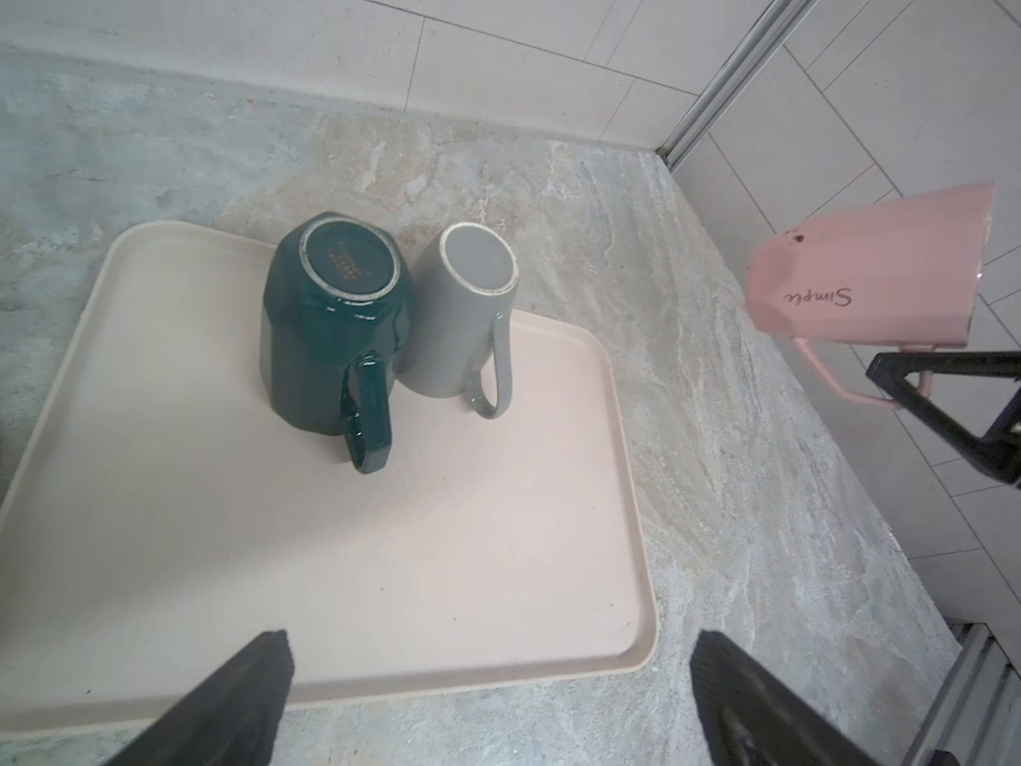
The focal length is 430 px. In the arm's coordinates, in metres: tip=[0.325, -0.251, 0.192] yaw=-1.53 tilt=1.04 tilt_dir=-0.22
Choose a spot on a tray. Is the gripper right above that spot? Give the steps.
Tray: at (190, 525)
Where the gripper would land: (354, 665)
Offset right in the picture: about -0.097 m
Offset up in the picture: about 0.062 m
Picture right, in the arm's axes = (cos(yaw), sin(yaw)) = (cos(-1.53), sin(-1.53)) = (0.041, -0.999)
Picture up, in the arm's axes = (-sin(yaw), cos(yaw)) = (0.999, 0.041)
Move = offset right * picture right + offset up * picture up = -0.097 * (0.041, -0.999) + 0.062 * (0.999, 0.041) = (0.058, 0.099) m
New position = tip + move = (0.325, -0.251) + (0.058, 0.099) = (0.383, -0.152) m
Length of the move = sqrt(0.058^2 + 0.099^2) = 0.115 m
Lined up (within 0.02 m)? 0.115 >= 0.02, so no
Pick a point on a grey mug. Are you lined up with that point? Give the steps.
Grey mug: at (467, 275)
Where the gripper would land: (354, 665)
Offset right in the picture: about 0.020 m
Offset up in the picture: about 0.184 m
Picture right, in the arm's axes = (cos(yaw), sin(yaw)) = (cos(-1.53), sin(-1.53)) = (0.041, -0.999)
Picture up, in the arm's axes = (-sin(yaw), cos(yaw)) = (0.999, 0.041)
Move = offset right * picture right + offset up * picture up = 0.020 * (0.041, -0.999) + 0.184 * (0.999, 0.041) = (0.185, -0.012) m
New position = tip + move = (0.325, -0.251) + (0.185, -0.012) = (0.510, -0.263) m
Length of the move = sqrt(0.185^2 + (-0.012)^2) = 0.185 m
Lined up (within 0.02 m)? 0.185 >= 0.02, so no
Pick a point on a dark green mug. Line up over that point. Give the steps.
Dark green mug: at (339, 291)
Where the gripper would land: (354, 665)
Offset right in the picture: about -0.045 m
Offset up in the picture: about 0.139 m
Picture right, in the arm's axes = (cos(yaw), sin(yaw)) = (cos(-1.53), sin(-1.53)) = (0.041, -0.999)
Picture up, in the arm's axes = (-sin(yaw), cos(yaw)) = (0.999, 0.041)
Move = offset right * picture right + offset up * picture up = -0.045 * (0.041, -0.999) + 0.139 * (0.999, 0.041) = (0.137, 0.051) m
New position = tip + move = (0.325, -0.251) + (0.137, 0.051) = (0.462, -0.200) m
Length of the move = sqrt(0.137^2 + 0.051^2) = 0.146 m
Lined up before the move (within 0.02 m)? 0.146 >= 0.02, so no
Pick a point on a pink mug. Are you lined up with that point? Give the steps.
Pink mug: at (871, 277)
Where the gripper would land: (354, 665)
Offset right in the picture: about 0.231 m
Offset up in the picture: about 0.178 m
Picture right, in the arm's axes = (cos(yaw), sin(yaw)) = (cos(-1.53), sin(-1.53)) = (0.041, -0.999)
Picture up, in the arm's axes = (-sin(yaw), cos(yaw)) = (0.999, 0.041)
Move = offset right * picture right + offset up * picture up = 0.231 * (0.041, -0.999) + 0.178 * (0.999, 0.041) = (0.187, -0.223) m
New position = tip + move = (0.325, -0.251) + (0.187, -0.223) = (0.512, -0.474) m
Length of the move = sqrt(0.187^2 + (-0.223)^2) = 0.291 m
Lined up (within 0.02 m)? 0.291 >= 0.02, so no
